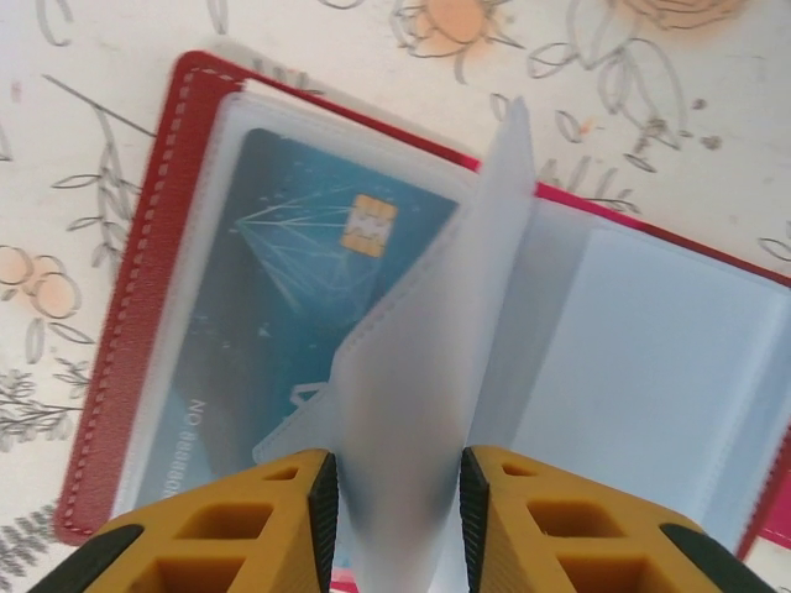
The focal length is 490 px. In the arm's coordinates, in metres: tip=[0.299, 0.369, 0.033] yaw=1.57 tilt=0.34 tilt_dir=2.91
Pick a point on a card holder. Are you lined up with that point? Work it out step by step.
Card holder: pixel (130, 321)
Spot straight below the gripper: (398, 463)
Error right in the image ~ -0.056 m
Error up in the image ~ 0.028 m
Image right, in the arm's axes = (cos(yaw), sin(yaw)) = (cos(1.57), sin(1.57)) = (0.001, 1.000)
Image up, in the arm's axes = (-sin(yaw), cos(yaw)) = (-1.000, 0.001)
Move = error right * image right + error up * image up = -0.056 * (0.001, 1.000) + 0.028 * (-1.000, 0.001) = (-0.028, -0.056) m
Goal = tip + move = (0.299, 0.369) + (-0.028, -0.056) = (0.271, 0.313) m
Distance to move = sqrt((-0.028)**2 + (-0.056)**2) = 0.063 m
Lined up (within 0.02 m)? 0.063 >= 0.02, so no
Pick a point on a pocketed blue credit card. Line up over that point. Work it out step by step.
Pocketed blue credit card: pixel (278, 290)
Spot straight below the gripper: (398, 463)
Error right in the image ~ -0.025 m
Error up in the image ~ 0.034 m
Image right, in the arm's axes = (cos(yaw), sin(yaw)) = (cos(1.57), sin(1.57)) = (0.001, 1.000)
Image up, in the arm's axes = (-sin(yaw), cos(yaw)) = (-1.000, 0.001)
Move = error right * image right + error up * image up = -0.025 * (0.001, 1.000) + 0.034 * (-1.000, 0.001) = (-0.034, -0.025) m
Goal = tip + move = (0.299, 0.369) + (-0.034, -0.025) = (0.265, 0.344) m
Distance to move = sqrt((-0.034)**2 + (-0.025)**2) = 0.042 m
Lined up before moving (within 0.02 m)? 0.042 >= 0.02, so no
